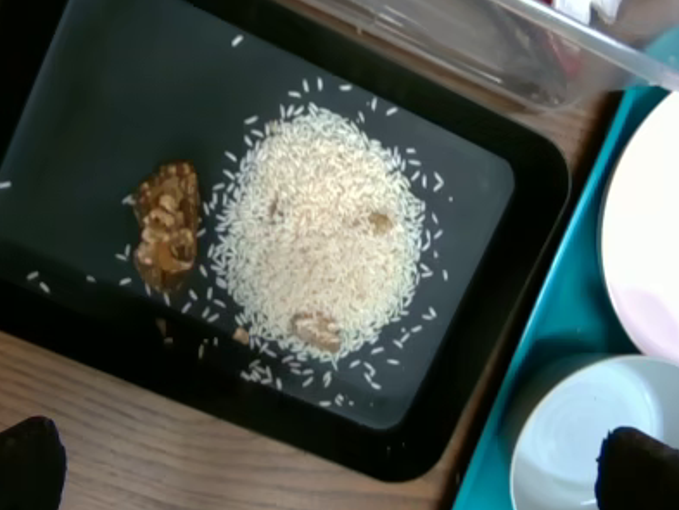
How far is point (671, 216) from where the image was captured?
313 mm

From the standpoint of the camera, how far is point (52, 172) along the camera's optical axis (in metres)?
0.28

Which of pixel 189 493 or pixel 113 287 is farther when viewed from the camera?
pixel 189 493

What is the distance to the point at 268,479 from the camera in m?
0.32

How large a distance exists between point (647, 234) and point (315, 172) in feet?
0.62

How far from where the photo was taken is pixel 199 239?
0.951 feet

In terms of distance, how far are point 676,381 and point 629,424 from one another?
43mm

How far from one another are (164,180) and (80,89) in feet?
0.23

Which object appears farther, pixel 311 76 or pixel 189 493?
pixel 189 493

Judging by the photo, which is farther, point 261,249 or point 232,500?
point 232,500

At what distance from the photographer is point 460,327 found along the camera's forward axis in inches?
12.18

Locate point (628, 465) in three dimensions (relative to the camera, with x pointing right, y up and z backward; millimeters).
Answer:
(45, -33, -87)

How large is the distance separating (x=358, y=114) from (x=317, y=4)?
0.190 ft

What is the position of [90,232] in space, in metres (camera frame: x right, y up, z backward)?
(-0.127, 0.012, -0.285)

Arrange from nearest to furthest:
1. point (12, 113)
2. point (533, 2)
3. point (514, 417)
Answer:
1. point (533, 2)
2. point (12, 113)
3. point (514, 417)

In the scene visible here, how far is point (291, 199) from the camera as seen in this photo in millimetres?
288

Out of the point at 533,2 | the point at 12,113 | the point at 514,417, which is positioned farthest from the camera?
the point at 514,417

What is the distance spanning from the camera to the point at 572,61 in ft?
0.80

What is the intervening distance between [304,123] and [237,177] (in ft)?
0.14

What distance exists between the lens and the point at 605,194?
0.29m

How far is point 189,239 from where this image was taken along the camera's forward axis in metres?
0.27

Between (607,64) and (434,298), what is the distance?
5.66 inches

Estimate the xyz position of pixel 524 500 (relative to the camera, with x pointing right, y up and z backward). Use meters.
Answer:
(0.100, -0.133, -0.305)
